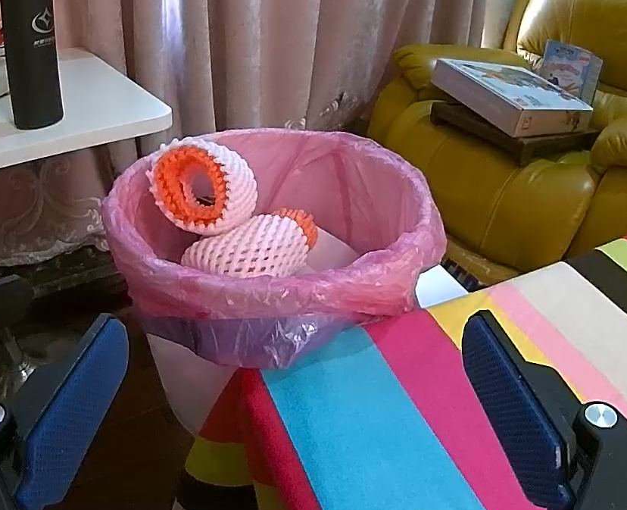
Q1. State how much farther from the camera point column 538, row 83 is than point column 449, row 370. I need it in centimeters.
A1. around 88 centimetres

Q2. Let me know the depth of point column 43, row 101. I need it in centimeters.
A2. around 46 centimetres

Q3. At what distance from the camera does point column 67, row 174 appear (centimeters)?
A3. around 109 centimetres

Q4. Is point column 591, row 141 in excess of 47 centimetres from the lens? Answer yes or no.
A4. yes

